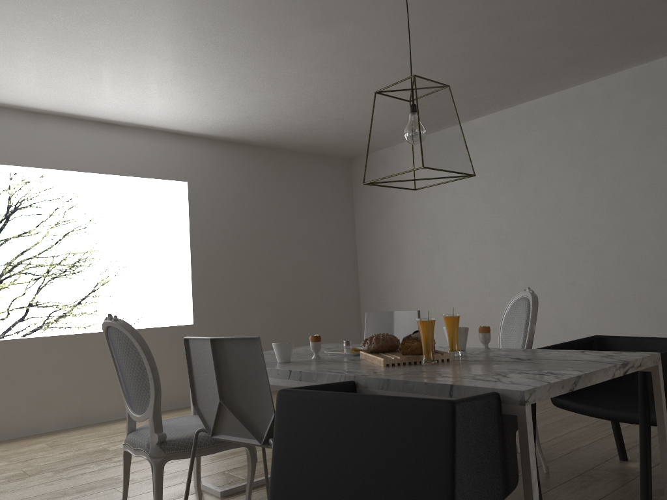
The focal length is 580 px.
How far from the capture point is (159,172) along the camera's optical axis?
497cm

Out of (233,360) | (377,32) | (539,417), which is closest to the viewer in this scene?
(233,360)

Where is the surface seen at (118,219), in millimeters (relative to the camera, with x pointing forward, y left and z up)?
(5105, 1897, 268)

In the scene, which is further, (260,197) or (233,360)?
(260,197)

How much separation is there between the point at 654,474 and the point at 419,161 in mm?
3772

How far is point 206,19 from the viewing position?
3.11 metres

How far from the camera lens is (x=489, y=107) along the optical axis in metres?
4.92

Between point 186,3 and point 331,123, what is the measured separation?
228 cm

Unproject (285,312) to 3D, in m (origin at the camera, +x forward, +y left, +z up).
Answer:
(5.68, 0.47, -0.61)

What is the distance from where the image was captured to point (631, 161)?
420 centimetres

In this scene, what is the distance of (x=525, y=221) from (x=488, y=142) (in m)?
0.81

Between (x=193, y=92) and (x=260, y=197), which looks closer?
(x=193, y=92)

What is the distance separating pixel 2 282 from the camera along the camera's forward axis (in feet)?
14.6

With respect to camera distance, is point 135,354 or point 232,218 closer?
point 135,354

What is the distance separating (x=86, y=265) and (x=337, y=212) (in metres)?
2.60

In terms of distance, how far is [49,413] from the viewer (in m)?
4.21

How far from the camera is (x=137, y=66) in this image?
12.0 ft

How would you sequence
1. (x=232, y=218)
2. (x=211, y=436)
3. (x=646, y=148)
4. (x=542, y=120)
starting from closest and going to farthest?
(x=211, y=436)
(x=646, y=148)
(x=542, y=120)
(x=232, y=218)

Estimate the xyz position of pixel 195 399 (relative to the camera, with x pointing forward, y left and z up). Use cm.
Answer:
(194, 47, -50)

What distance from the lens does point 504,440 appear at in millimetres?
1463

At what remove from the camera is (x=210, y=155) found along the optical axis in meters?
5.31

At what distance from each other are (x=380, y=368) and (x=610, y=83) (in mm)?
3419

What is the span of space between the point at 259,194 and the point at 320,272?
1.05m
